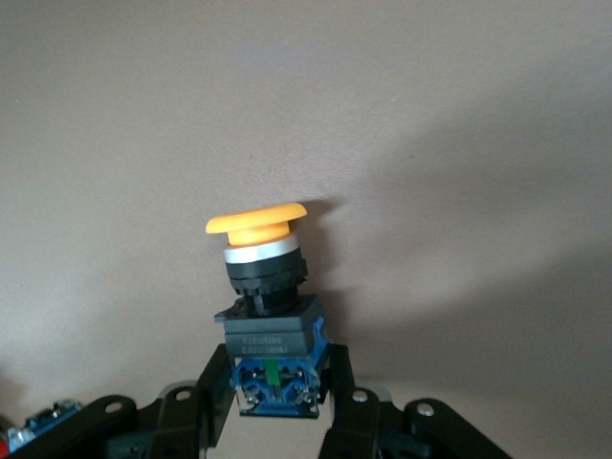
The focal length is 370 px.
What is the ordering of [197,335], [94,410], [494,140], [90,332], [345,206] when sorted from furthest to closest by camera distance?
[90,332] > [197,335] > [345,206] > [494,140] > [94,410]

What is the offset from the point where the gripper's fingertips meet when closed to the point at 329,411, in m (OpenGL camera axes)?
(0.020, -0.024, -0.006)

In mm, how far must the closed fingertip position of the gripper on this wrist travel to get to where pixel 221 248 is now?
61

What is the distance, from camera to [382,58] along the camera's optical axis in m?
0.142

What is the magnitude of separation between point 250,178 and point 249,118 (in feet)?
0.086

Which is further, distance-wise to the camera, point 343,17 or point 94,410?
point 343,17

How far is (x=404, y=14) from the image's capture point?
13.8cm

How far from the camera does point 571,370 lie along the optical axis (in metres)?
0.137

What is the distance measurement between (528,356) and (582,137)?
0.083 meters

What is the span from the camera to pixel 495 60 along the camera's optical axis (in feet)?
0.430

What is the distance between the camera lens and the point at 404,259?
0.151 m

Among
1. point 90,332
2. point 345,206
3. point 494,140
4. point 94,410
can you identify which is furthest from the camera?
point 90,332

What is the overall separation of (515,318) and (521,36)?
0.336 ft

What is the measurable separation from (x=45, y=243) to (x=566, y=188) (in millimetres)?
255

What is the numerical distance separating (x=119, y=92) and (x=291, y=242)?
0.398 ft

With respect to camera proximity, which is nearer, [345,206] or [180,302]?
[345,206]

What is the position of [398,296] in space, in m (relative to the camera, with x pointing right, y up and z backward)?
(0.037, -0.027, -0.153)

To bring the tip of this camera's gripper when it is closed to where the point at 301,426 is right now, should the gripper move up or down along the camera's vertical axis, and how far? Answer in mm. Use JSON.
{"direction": "down", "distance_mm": 34}

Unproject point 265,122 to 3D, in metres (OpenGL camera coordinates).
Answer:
(-0.019, 0.047, -0.160)

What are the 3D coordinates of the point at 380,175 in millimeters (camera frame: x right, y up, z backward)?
(29, 22, -149)

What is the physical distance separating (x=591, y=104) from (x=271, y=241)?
11.9cm

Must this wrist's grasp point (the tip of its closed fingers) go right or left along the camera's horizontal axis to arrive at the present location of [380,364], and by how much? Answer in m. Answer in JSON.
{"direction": "right", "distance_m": 0.042}

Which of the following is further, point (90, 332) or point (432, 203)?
point (90, 332)

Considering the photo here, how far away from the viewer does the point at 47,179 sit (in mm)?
202

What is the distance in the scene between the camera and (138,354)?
0.200 meters

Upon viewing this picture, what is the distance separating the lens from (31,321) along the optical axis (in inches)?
8.73

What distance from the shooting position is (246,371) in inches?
5.52
